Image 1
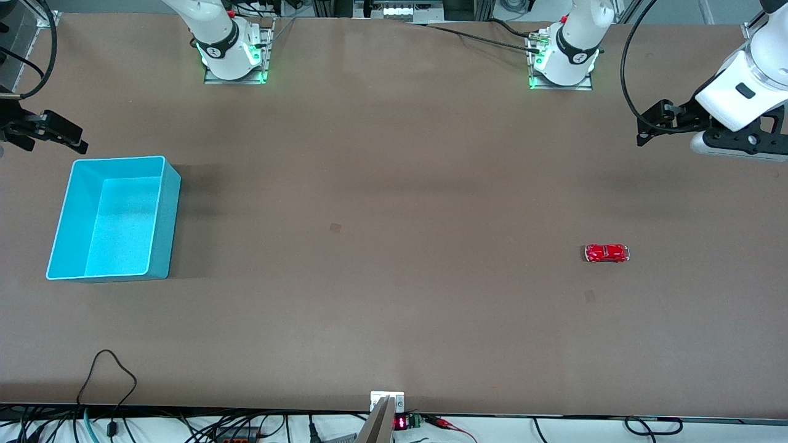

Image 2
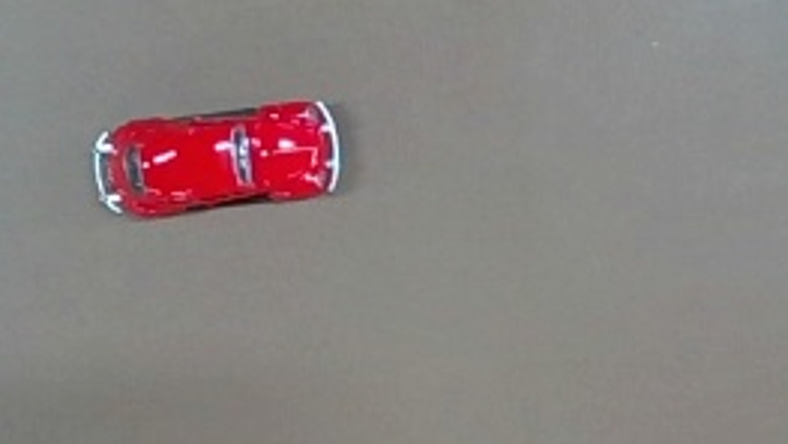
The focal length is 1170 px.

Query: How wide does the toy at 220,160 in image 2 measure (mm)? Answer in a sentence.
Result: It's about 43mm across.
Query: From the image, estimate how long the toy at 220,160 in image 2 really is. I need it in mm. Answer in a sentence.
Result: I'd put the toy at 220,160 in image 2 at 120mm.
